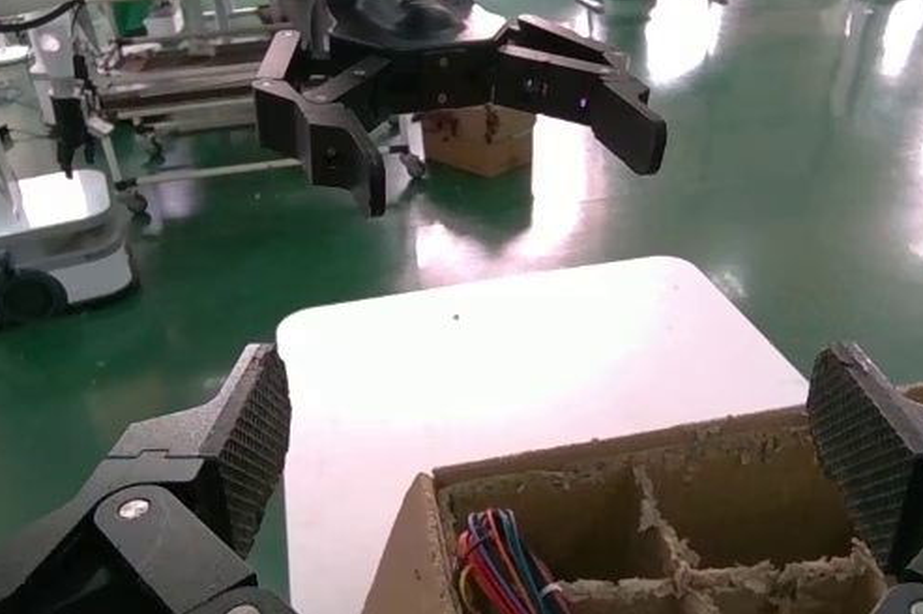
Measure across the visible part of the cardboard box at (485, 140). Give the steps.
Real span ~ 45.8 cm
Edges: (424, 140), (532, 140)
Span in pixels = 532 - 424 = 108 px
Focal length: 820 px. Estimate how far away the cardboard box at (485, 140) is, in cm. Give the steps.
Depth = focal length * real span / span in pixels = 820 * 45.8 / 108 = 347.7 cm
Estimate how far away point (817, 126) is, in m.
3.647
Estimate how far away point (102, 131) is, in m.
2.220
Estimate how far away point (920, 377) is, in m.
2.170
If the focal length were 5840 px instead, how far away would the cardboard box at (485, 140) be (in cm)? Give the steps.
Depth = focal length * real span / span in pixels = 5840 * 45.8 / 108 = 2476.6 cm
